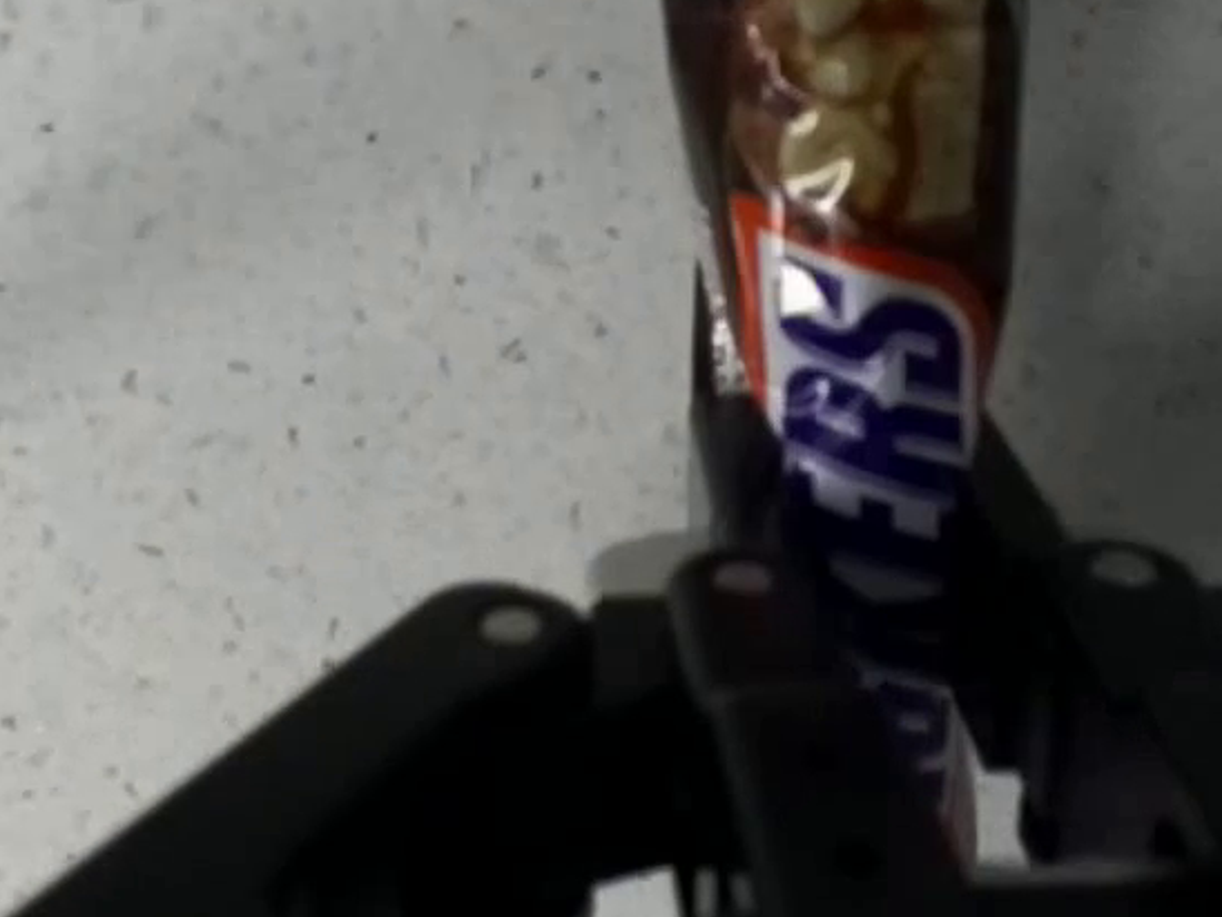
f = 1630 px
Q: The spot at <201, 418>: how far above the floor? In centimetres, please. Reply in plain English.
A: It's 0.0 centimeters up.
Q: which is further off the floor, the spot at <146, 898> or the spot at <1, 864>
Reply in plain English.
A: The spot at <146, 898> is higher.
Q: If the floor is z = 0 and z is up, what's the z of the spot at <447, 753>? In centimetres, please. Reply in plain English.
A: It's 11.0 centimeters up.
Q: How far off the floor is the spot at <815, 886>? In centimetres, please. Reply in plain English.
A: Its height is 13.1 centimeters.
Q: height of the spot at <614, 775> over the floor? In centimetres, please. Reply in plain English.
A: Its height is 9.8 centimeters.
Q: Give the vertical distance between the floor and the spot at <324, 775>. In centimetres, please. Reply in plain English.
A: It's 11.7 centimeters up.
